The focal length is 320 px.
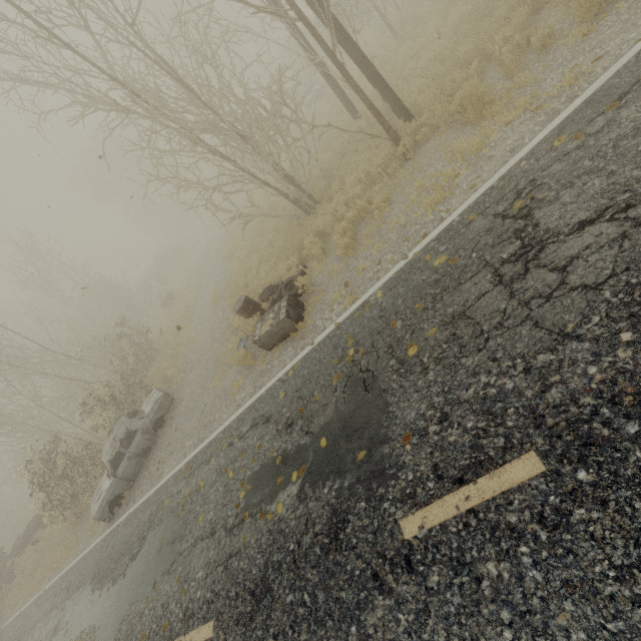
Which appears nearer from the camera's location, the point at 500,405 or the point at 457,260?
the point at 500,405

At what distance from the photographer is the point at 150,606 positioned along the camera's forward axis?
5.98 m

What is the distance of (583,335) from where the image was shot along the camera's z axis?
115 inches

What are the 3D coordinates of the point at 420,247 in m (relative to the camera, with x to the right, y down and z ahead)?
(1.68, -1.23, 5.41)

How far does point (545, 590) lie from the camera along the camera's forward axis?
7.62ft

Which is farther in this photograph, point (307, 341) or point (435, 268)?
point (307, 341)

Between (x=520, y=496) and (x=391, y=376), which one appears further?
(x=391, y=376)

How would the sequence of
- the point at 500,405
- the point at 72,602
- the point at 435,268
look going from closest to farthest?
1. the point at 500,405
2. the point at 435,268
3. the point at 72,602

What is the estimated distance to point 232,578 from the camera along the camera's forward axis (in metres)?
4.73

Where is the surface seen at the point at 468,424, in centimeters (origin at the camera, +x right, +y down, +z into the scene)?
(152, 107, 329)

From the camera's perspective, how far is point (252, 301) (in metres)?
8.94

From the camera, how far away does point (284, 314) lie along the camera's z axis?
7199 millimetres

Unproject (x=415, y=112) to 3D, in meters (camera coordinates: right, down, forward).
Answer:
(2.38, -5.22, 8.05)

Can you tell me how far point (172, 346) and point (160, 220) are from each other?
84.0ft

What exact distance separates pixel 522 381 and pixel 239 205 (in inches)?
923

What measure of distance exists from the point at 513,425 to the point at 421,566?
5.15 ft

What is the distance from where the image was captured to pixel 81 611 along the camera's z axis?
8234 mm

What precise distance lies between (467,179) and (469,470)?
4.78 meters

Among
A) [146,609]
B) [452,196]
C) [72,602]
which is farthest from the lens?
[72,602]

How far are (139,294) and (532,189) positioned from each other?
3156cm

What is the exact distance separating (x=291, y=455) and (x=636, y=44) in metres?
7.41

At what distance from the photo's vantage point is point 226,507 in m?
5.74

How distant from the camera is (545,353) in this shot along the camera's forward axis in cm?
308
